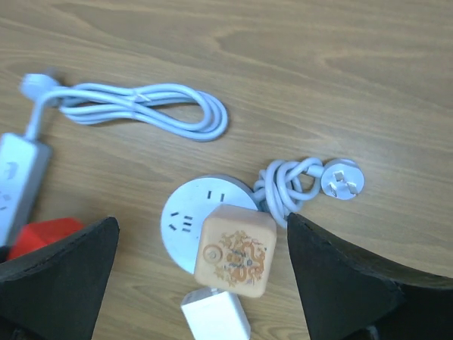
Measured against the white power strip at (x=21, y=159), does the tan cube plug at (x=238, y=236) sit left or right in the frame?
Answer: right
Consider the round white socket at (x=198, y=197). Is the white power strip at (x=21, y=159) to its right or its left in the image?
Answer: left
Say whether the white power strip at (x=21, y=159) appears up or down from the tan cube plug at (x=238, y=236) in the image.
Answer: up
